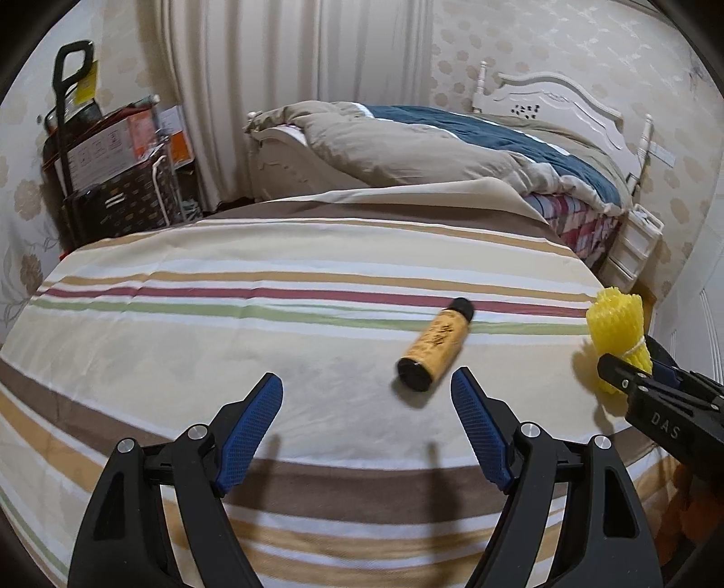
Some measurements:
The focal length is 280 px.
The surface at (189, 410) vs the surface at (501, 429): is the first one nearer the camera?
nope
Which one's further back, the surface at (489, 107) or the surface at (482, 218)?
It's the surface at (489, 107).
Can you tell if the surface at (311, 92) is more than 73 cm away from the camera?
yep
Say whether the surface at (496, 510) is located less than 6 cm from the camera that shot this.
nope
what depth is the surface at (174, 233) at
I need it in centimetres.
About 25.7 cm.
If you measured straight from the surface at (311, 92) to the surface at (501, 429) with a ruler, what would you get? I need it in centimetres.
~197.4 cm
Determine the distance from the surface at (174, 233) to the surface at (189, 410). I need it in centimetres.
The distance is about 22.3 cm.
